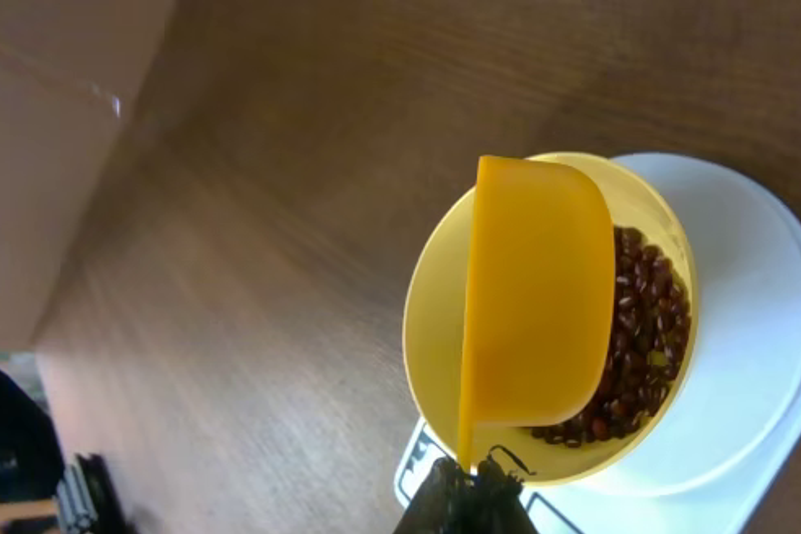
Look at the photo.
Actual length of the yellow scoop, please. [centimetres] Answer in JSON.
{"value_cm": 5.5}
